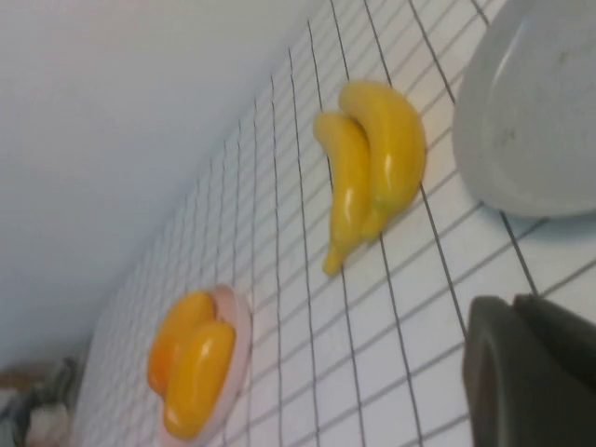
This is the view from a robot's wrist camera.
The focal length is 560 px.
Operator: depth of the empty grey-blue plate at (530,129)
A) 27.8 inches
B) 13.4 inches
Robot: B)
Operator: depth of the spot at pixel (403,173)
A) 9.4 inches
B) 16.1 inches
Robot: B)
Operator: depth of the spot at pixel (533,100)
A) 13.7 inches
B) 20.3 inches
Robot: A)
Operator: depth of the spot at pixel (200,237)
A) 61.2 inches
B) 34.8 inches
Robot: B)
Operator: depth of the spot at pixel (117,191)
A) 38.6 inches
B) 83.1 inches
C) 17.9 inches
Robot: A)
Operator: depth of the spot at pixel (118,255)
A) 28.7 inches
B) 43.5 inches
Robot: B)
